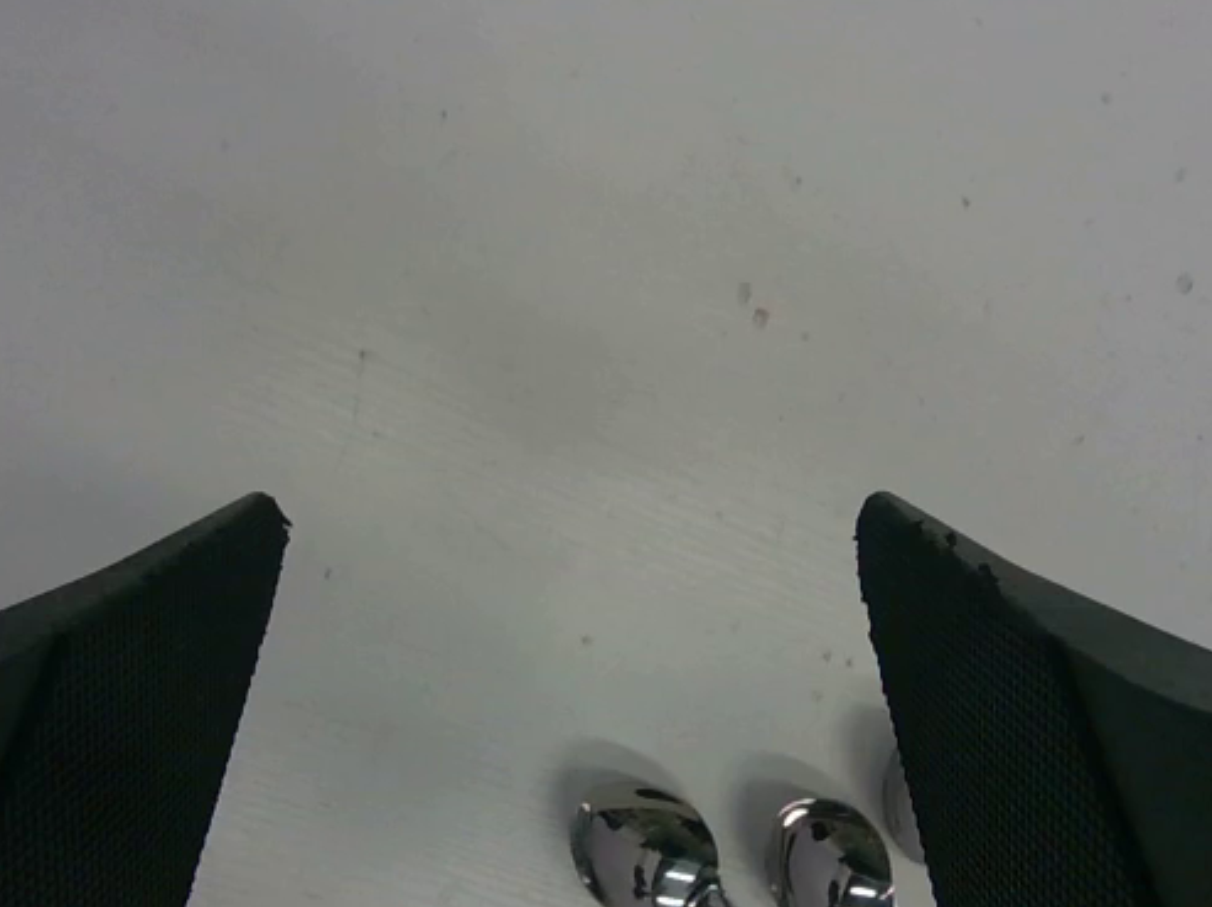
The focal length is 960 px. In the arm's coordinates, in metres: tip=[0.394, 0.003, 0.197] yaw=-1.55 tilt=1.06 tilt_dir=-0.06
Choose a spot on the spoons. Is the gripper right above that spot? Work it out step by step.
Spoons: at (645, 861)
Going straight down, the gripper lands at: (499, 589)
Error right in the picture ≈ 0.045 m
Error up in the picture ≈ -0.083 m
Picture right, in the arm's axes = (cos(yaw), sin(yaw)) = (cos(-1.55), sin(-1.55)) = (0.021, -1.000)
Picture up, in the arm's axes = (-sin(yaw), cos(yaw)) = (1.000, 0.021)
Move = error right × picture right + error up × picture up = 0.045 × (0.021, -1.000) + (-0.083) × (1.000, 0.021) = (-0.082, -0.047) m
Target = tip + move = (0.394, 0.003) + (-0.082, -0.047) = (0.312, -0.044) m
Distance to move = √((-0.082)² + (-0.047)²) = 0.095 m
Lined up (within 0.02 m)? 0.095 ≥ 0.02, so no
